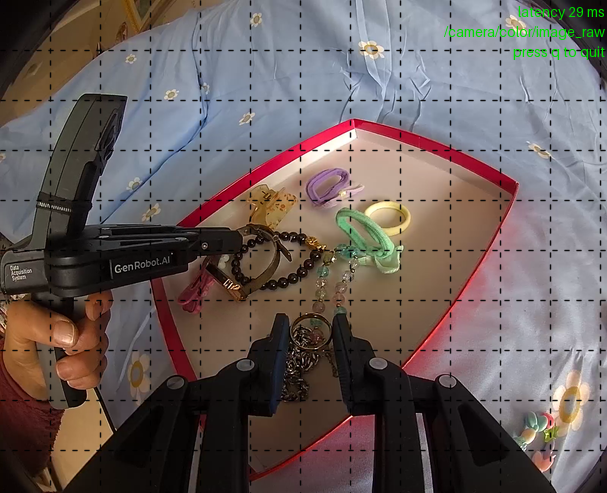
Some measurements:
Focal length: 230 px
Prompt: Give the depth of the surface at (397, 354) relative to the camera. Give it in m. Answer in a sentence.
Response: The range from the camera to the surface at (397, 354) is 0.115 metres.

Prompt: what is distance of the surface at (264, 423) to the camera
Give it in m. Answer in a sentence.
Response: The surface at (264, 423) sits 0.108 metres from the camera.

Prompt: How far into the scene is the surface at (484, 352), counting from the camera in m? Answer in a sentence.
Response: The z-distance from the camera to the surface at (484, 352) is 0.097 metres.

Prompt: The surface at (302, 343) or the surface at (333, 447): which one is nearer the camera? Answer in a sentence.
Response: Of the surface at (302, 343) and the surface at (333, 447), the one in front from the camera's view is the surface at (333, 447).

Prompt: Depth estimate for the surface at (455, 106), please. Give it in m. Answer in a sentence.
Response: The distance from the camera to the surface at (455, 106) is 0.255 metres.

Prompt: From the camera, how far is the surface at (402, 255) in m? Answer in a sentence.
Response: From where the picture was taken, the surface at (402, 255) is about 0.153 metres away.

